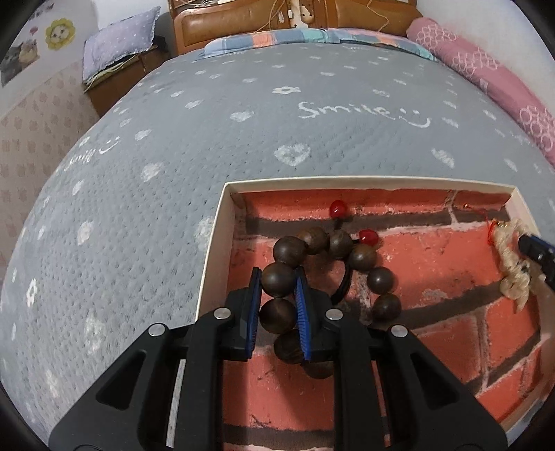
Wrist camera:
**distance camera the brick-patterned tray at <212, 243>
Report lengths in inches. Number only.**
5.2

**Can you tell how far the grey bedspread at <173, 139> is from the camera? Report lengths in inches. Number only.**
11.5

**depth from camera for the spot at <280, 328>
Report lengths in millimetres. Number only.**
94

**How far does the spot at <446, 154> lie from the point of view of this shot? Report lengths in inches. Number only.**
8.6

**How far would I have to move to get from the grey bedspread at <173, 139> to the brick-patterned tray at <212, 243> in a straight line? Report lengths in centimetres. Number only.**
24.7

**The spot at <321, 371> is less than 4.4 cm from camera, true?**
nope

